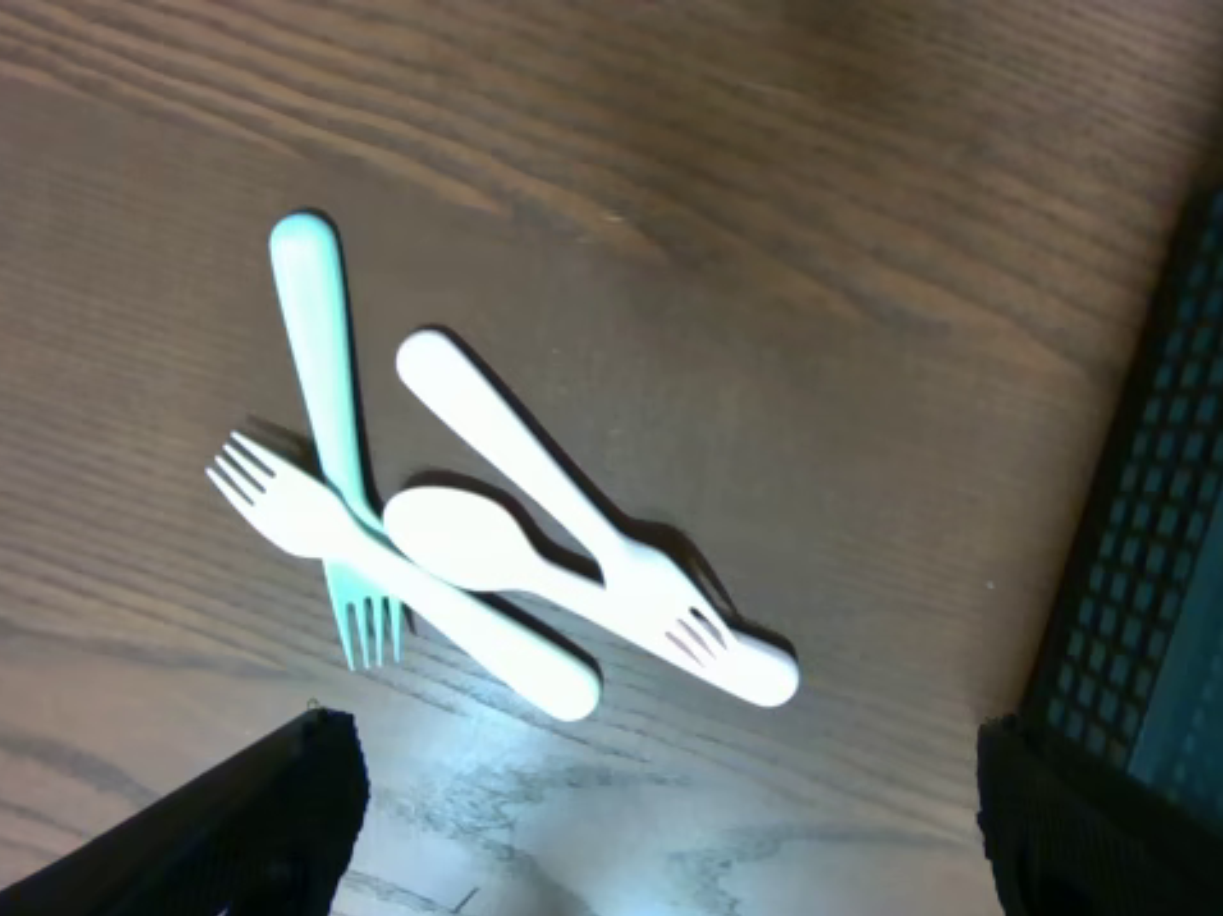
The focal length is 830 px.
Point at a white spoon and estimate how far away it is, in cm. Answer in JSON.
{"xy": [454, 528], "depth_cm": 29.3}
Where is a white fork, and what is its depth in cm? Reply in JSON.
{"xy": [282, 500], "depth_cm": 28.5}
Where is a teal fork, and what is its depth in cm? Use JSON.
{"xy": [305, 254], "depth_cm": 28.8}
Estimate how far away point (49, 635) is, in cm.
30.1
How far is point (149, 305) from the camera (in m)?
0.295
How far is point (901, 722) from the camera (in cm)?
31.3
